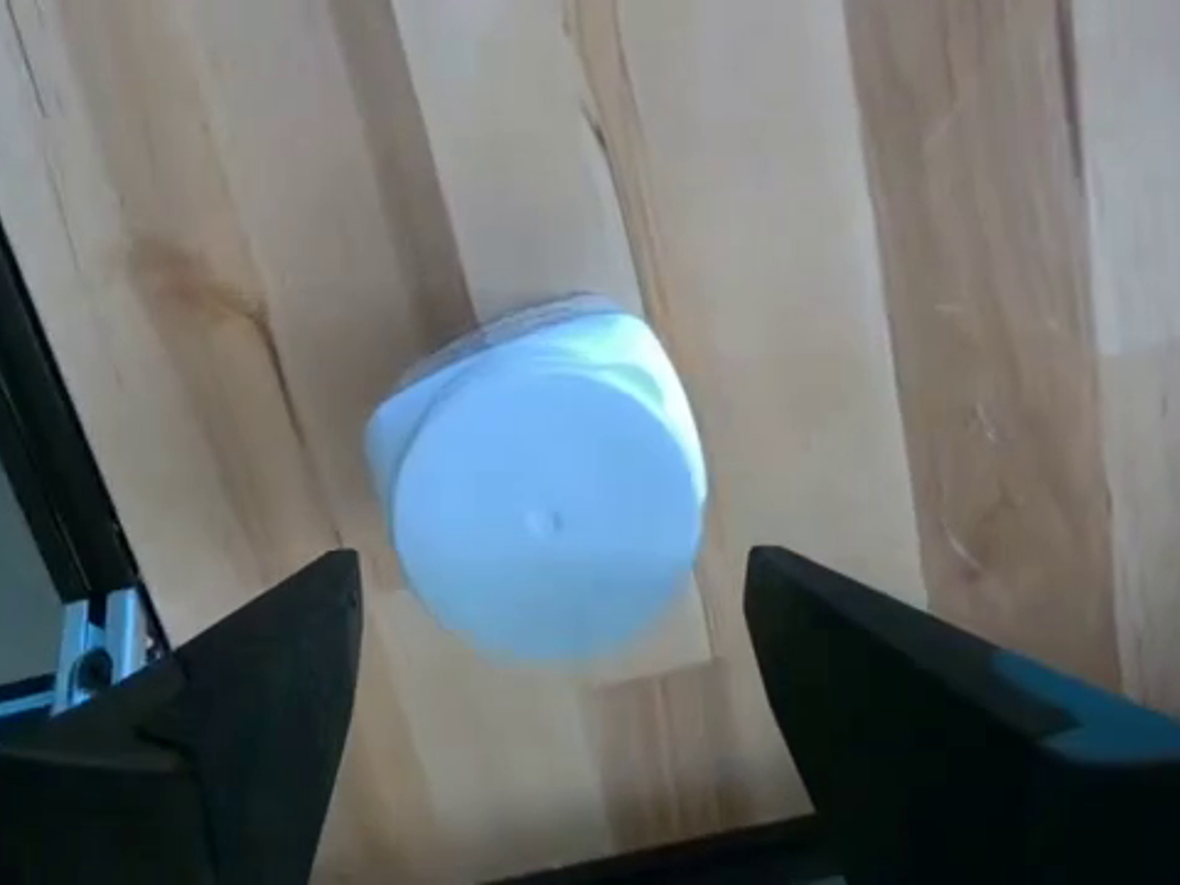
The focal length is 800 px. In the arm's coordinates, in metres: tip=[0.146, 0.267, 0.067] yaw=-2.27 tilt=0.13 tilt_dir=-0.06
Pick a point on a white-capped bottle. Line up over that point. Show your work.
White-capped bottle: pixel (542, 507)
Going straight down, the gripper lands at: (568, 579)
Error right in the image ≈ -0.005 m
Error up in the image ≈ 0.013 m
Image right, in the arm's axes = (cos(yaw), sin(yaw)) = (cos(-2.27), sin(-2.27)) = (-0.644, -0.765)
Image up, in the arm's axes = (-sin(yaw), cos(yaw)) = (0.765, -0.644)
Move = error right × image right + error up × image up = -0.005 × (-0.644, -0.765) + 0.013 × (0.765, -0.644) = (0.013, -0.005) m
Target = tip + move = (0.146, 0.267) + (0.013, -0.005) = (0.159, 0.262) m
Length of the move = √(0.013² + (-0.005)²) = 0.014 m
Lined up already (within 0.02 m)? 0.014 < 0.02, so yes
